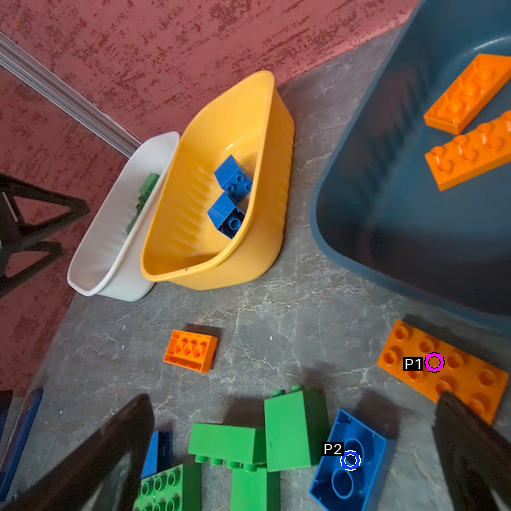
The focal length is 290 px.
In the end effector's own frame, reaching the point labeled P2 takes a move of 0.04 metres right, 0.09 metres down and 0.03 metres forward.
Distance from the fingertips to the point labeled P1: 0.12 metres.
